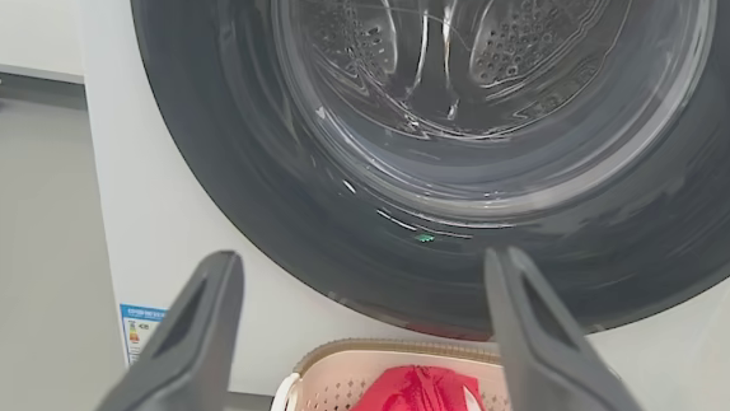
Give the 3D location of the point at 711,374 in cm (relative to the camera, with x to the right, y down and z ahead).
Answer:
(51.1, 25.0, 91.1)

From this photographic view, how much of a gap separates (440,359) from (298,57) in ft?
1.029

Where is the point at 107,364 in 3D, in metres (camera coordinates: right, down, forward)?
(-0.261, 0.162, 0.626)

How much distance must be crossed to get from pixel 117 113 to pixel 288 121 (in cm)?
15.9

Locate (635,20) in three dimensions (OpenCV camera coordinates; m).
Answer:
(0.200, -0.136, 0.455)

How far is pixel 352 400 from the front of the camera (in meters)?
0.600

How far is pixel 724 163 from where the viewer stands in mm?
429

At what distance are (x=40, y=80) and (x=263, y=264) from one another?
0.786 m

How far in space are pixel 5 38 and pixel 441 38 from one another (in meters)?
0.916

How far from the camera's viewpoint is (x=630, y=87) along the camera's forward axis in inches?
18.59

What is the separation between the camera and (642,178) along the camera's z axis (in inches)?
18.29

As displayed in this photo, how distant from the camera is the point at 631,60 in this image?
0.467 meters

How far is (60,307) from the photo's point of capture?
66.1 cm

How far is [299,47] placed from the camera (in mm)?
492

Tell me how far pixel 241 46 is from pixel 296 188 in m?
0.122

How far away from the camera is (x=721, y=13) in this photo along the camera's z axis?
1.347ft

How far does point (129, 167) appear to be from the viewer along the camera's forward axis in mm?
564

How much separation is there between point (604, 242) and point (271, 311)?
30.6 cm
